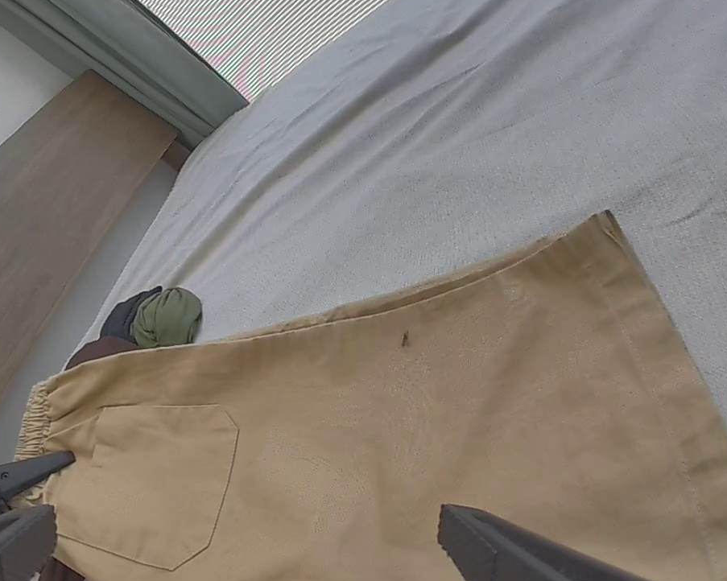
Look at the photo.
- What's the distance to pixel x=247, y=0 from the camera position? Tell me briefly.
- Approximately 105 cm.
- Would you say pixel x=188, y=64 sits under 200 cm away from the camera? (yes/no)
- yes
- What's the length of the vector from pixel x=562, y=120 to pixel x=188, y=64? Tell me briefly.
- 120 cm or so.
